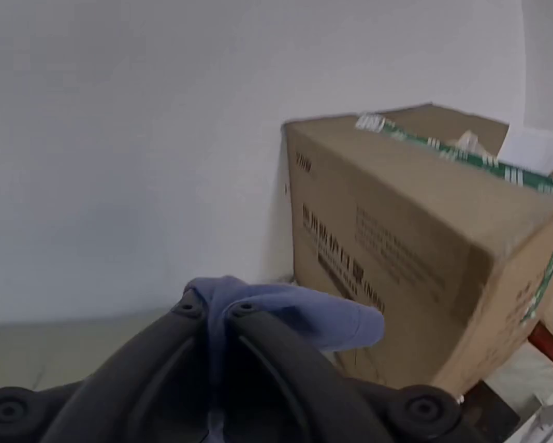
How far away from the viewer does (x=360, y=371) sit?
0.605 m

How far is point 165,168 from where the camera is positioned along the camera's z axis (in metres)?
0.694

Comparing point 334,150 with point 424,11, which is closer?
point 334,150

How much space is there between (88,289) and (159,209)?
0.367m

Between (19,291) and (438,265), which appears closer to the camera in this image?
(438,265)

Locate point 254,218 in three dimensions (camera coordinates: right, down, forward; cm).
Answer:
(-6.3, -0.9, 85.2)

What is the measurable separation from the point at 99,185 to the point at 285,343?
737 mm

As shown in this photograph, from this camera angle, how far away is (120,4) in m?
0.467

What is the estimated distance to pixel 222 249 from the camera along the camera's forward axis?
0.865 metres

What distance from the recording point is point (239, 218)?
2.741ft

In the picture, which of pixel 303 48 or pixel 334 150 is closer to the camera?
pixel 334 150

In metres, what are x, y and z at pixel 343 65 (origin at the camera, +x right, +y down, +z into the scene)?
(0.203, -0.417, 0.726)

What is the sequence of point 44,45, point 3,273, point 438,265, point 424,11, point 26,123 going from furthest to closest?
1. point 424,11
2. point 3,273
3. point 26,123
4. point 44,45
5. point 438,265

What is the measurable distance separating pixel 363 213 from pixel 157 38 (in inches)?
22.74

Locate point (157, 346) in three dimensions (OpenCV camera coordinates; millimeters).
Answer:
(-31, 36, 74)

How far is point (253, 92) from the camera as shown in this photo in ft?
2.239

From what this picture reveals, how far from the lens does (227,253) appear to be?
877 mm

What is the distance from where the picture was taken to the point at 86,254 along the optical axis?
721mm

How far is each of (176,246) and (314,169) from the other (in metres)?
0.441

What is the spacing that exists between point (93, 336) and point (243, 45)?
932mm

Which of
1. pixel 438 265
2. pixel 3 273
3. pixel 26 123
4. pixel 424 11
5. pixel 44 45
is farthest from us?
pixel 424 11

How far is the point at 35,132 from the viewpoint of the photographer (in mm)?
526

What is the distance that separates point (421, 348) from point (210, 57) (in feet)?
2.355
